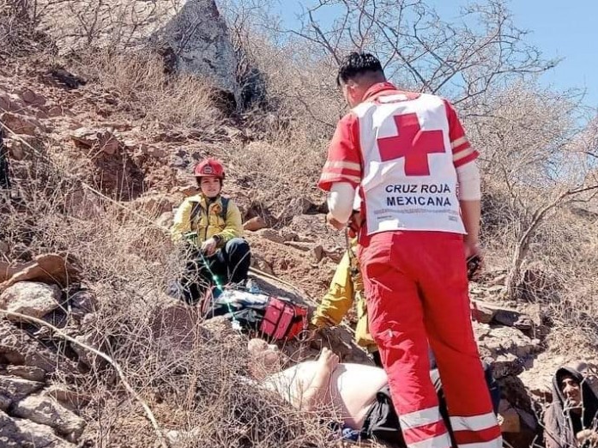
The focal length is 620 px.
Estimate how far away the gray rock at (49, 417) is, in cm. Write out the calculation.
Edge pixels: (16, 402), (82, 432)
True size: about 27.5 cm
Size in the image = sqrt((82 - 16)^2 + (432 - 402)^2) = 72 px
Depth = focal length * true size / size in the image = 620 * 27.5 / 72 = 236.8 cm
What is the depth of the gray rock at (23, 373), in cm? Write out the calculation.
Edge pixels: (6, 369), (45, 375)
True size: about 16.4 cm
Size in the image = sqrt((45 - 6)^2 + (375 - 369)^2) = 39 px
Depth = focal length * true size / size in the image = 620 * 16.4 / 39 = 260.7 cm
